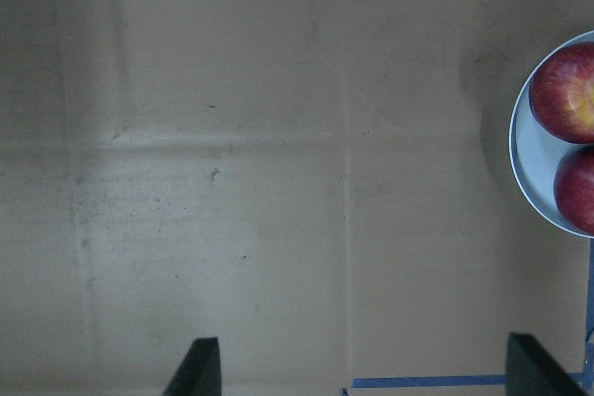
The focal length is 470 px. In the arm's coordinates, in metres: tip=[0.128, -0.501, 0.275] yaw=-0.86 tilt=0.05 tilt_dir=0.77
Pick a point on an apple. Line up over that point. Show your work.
Apple: at (585, 90)
Going straight down, the gripper lands at: (341, 222)
Gap right in the picture ≈ 0.181 m
Gap up in the picture ≈ 0.106 m
Picture right, in the arm's axes = (cos(yaw), sin(yaw)) = (cos(-0.86), sin(-0.86)) = (0.652, -0.758)
Picture up, in the arm's axes = (-sin(yaw), cos(yaw)) = (0.758, 0.652)
Move = gap right · picture right + gap up · picture up = 0.181 · (0.652, -0.758) + 0.106 · (0.758, 0.652) = (0.198, -0.068) m
Target = tip + move = (0.128, -0.501) + (0.198, -0.068) = (0.326, -0.569) m
Length of the move = √(0.198² + (-0.068)²) = 0.209 m
Lined up before the move (within 0.02 m)? 0.209 ≥ 0.02, so no
